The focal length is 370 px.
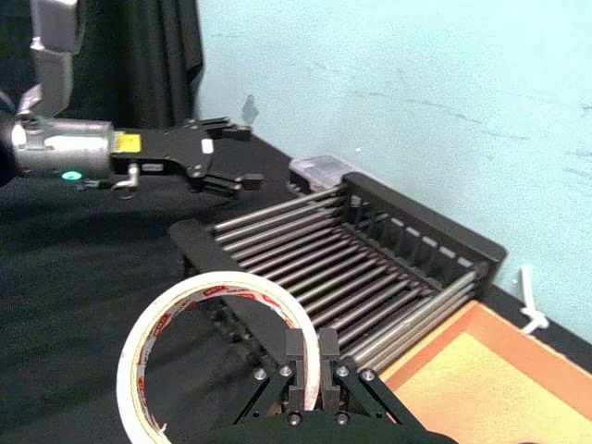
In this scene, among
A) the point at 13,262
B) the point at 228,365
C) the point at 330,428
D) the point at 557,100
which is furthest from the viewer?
the point at 13,262

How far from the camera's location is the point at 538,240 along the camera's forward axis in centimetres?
40.9

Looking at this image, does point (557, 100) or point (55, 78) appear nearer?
point (55, 78)

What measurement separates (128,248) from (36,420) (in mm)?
220

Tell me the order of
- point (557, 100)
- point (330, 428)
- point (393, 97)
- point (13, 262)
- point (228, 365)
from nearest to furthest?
point (330, 428), point (228, 365), point (557, 100), point (13, 262), point (393, 97)

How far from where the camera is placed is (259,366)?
31.5cm

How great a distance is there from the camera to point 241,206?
22.30 inches

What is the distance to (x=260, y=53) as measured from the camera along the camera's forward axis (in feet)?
2.482

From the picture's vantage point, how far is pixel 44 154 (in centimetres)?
34.4

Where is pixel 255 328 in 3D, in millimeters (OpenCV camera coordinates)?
(-29, 70, 252)

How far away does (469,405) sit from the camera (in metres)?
0.307

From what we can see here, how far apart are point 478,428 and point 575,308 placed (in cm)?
20.6

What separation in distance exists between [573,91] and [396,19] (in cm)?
23.8

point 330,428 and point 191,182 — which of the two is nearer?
point 330,428

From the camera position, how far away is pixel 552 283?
409 mm

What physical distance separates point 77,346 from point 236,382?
15.0 cm

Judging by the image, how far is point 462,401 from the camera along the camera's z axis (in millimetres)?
310

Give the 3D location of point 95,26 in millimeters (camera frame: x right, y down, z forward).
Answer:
(-495, -492, 883)

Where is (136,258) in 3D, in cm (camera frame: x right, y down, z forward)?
(-19.5, 3.8, 43.7)

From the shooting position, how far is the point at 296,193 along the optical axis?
0.612 meters

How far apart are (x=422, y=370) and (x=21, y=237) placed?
49.4 cm

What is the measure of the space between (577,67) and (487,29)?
0.334 feet

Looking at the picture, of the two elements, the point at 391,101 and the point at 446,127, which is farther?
the point at 391,101
